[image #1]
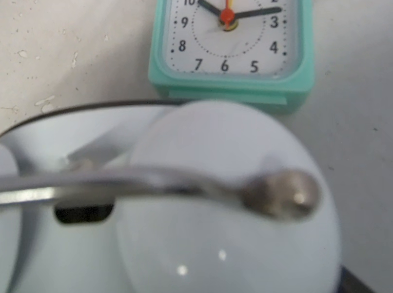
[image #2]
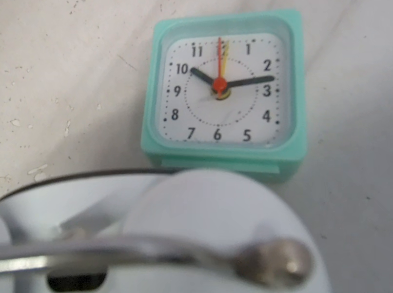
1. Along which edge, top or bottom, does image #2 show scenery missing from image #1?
Top.
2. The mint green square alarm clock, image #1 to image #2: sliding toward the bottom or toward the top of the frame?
Toward the bottom.
